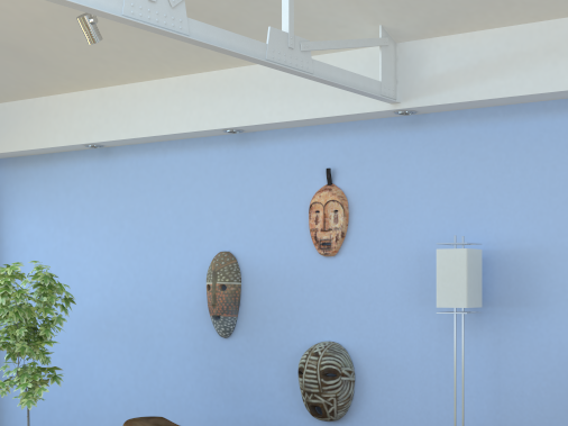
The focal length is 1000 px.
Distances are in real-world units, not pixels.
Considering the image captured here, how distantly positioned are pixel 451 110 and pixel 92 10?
234cm

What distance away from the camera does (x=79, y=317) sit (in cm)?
699

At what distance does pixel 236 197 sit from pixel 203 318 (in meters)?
0.80

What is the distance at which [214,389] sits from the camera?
623 centimetres

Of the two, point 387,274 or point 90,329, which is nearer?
point 387,274

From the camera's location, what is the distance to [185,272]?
643 centimetres

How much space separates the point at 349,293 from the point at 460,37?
1.56m

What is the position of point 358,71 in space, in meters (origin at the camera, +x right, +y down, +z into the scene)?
(0.41, -0.77, 5.49)

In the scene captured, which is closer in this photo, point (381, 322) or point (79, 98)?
point (381, 322)

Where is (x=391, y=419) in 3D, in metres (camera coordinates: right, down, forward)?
(0.59, 1.15, 5.45)

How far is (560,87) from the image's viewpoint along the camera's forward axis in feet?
15.7

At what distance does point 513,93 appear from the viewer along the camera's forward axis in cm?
493

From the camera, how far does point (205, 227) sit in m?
6.35

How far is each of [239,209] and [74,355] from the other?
5.77 feet

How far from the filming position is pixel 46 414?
7.15 m

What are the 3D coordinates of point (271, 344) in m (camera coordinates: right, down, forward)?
(-0.08, 0.79, 5.99)

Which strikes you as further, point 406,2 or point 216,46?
point 406,2

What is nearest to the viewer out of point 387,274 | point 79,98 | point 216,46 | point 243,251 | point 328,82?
point 216,46

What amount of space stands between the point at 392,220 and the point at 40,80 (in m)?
2.69

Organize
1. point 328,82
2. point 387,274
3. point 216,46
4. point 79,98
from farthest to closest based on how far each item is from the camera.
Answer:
point 79,98 > point 387,274 > point 328,82 > point 216,46

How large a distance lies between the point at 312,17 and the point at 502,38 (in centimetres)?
101

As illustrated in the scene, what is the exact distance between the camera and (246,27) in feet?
18.3

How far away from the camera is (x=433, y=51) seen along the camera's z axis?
521 cm
